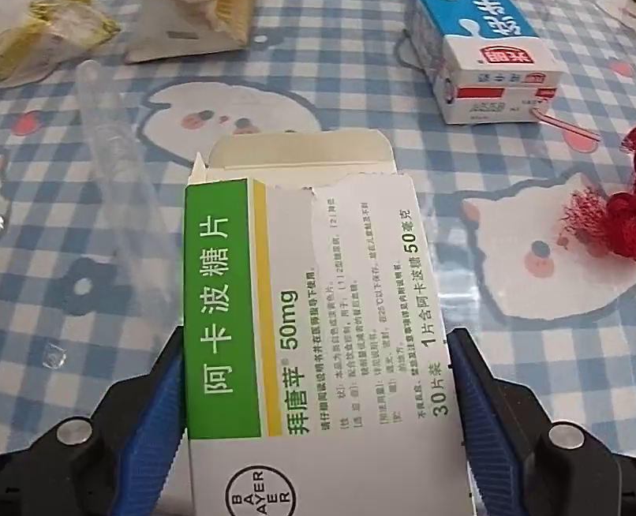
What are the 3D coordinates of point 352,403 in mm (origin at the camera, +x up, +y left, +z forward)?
(-31, -7, 100)

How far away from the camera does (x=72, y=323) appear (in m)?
0.19

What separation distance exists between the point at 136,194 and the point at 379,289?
16.5 centimetres

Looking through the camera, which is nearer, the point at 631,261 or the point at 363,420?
the point at 363,420

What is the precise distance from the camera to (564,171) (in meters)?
0.24

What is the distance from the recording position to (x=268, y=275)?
0.11m

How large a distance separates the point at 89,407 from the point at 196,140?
0.484 ft

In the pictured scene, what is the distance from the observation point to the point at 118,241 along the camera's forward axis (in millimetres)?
216

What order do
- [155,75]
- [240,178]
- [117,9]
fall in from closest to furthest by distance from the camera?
1. [240,178]
2. [155,75]
3. [117,9]

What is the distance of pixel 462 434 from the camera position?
0.321 feet

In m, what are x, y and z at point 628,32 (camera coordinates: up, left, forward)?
(0.194, -0.276, 0.332)

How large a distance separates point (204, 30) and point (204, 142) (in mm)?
71

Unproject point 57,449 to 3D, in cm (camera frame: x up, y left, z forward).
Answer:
(-3.3, 4.4, 7.0)

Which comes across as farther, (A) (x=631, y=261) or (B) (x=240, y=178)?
(A) (x=631, y=261)

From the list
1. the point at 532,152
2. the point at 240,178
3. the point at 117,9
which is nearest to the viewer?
the point at 240,178

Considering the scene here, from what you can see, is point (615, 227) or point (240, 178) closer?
point (240, 178)

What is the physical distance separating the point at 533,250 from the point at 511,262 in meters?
0.01

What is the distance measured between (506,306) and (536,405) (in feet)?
0.40

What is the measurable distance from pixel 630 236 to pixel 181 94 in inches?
10.18

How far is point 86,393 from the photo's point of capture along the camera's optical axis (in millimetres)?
177

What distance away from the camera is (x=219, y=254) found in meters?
0.11

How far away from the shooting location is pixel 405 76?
28.1 centimetres

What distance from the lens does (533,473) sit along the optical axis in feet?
0.23
